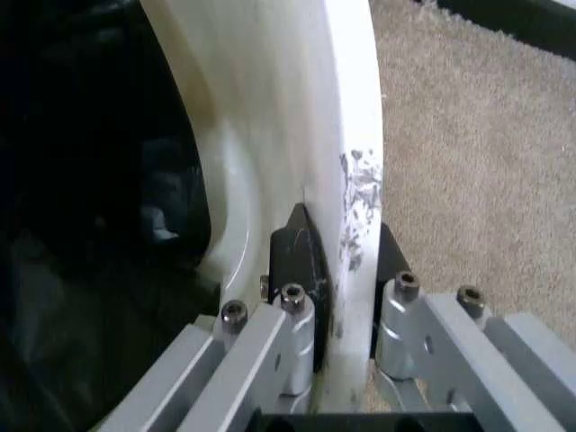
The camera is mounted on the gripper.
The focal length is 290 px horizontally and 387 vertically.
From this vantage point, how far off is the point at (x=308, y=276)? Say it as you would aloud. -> ninety-five millimetres
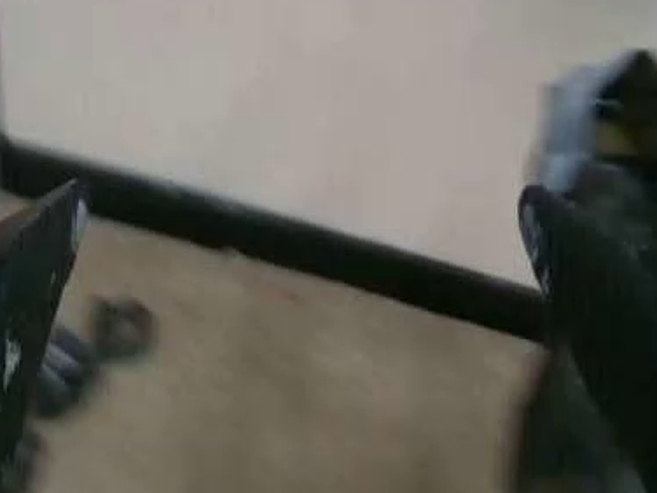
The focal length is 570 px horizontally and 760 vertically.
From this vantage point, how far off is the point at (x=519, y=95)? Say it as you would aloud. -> five hundred forty-two millimetres
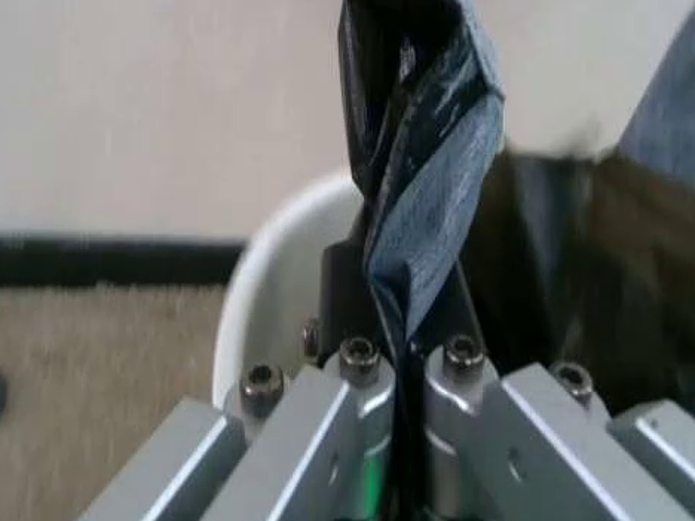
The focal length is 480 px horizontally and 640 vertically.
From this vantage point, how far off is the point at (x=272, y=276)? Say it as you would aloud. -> two hundred thirty-one millimetres
